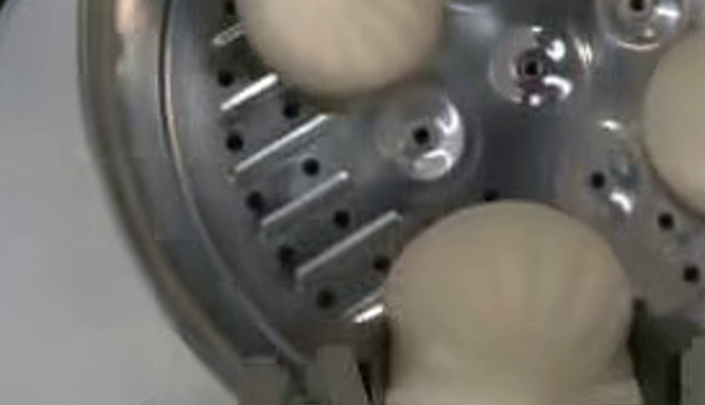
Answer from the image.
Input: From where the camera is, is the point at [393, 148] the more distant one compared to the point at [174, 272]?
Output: yep
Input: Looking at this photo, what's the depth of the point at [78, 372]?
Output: approx. 49.0 centimetres
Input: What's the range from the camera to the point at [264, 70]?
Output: approx. 31.8 centimetres
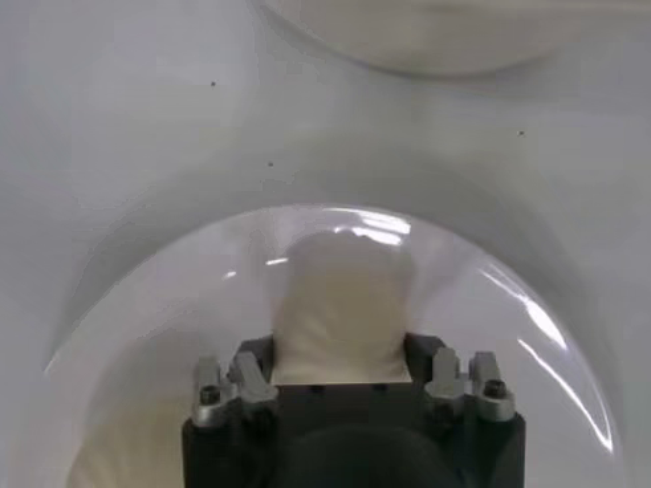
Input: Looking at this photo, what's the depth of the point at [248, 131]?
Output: approx. 26.5 centimetres
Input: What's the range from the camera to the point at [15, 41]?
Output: approx. 26.6 centimetres
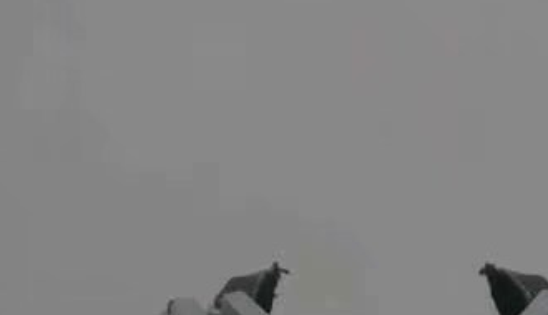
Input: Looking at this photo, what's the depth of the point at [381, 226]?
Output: approx. 51.1 centimetres
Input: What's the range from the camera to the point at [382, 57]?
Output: approx. 48.9 centimetres
